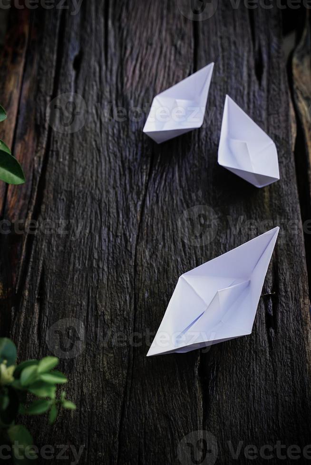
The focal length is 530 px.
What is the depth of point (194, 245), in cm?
47.7
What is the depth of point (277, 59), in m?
0.558
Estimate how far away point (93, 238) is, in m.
0.483
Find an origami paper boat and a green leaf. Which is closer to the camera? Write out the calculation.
Origami paper boat: pixel (216, 298), depth ≈ 41.9 cm
Green leaf: pixel (53, 377), depth ≈ 34.8 cm
Depths: 34.8 < 41.9
Closer to the camera: green leaf
